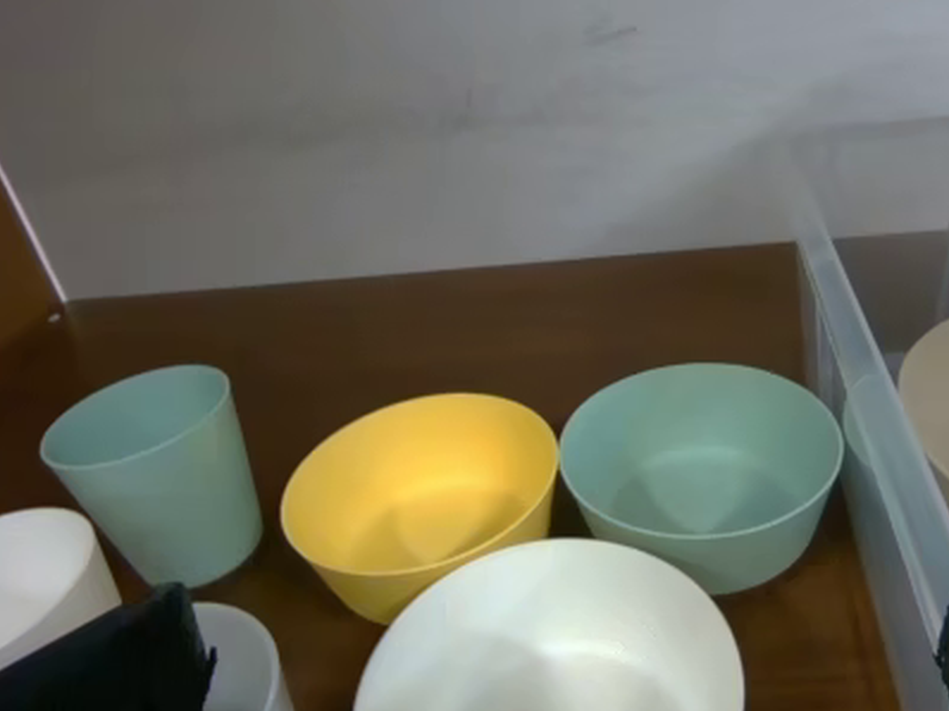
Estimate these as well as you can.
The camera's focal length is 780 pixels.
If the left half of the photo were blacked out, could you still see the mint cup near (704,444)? Yes
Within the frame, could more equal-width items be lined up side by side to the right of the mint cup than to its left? No
